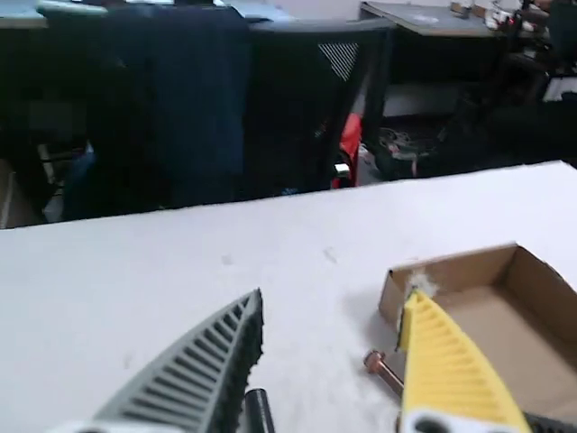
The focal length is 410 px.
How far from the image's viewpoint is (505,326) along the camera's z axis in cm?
38.4

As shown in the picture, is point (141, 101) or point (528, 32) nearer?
point (141, 101)

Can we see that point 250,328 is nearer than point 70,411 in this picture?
Yes

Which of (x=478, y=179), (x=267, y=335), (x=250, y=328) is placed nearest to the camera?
(x=250, y=328)

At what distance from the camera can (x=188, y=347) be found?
98mm

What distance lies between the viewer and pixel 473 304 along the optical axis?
1.321 feet

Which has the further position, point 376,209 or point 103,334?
point 376,209

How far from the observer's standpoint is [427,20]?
5.674 feet

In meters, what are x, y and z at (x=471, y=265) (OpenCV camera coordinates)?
(0.177, 0.046, 0.398)

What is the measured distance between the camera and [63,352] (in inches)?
13.07

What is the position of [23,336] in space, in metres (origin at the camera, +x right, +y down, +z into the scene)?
(-0.224, 0.099, 0.343)

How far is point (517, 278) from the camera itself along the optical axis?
0.413 meters

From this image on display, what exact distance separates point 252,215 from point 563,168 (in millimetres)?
525

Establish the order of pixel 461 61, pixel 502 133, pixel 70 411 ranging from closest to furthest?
1. pixel 70 411
2. pixel 502 133
3. pixel 461 61

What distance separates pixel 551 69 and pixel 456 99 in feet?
1.857

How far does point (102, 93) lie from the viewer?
52.0 centimetres

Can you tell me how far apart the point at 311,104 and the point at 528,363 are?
0.488 metres

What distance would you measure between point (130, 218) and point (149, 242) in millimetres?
53

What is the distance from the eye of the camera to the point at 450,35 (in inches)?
70.92

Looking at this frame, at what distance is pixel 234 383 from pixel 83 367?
28.5 centimetres

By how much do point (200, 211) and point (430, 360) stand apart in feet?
1.406

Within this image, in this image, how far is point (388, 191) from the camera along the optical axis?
1.852 feet

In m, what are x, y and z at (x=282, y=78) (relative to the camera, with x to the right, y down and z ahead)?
(-0.011, -0.203, 0.592)
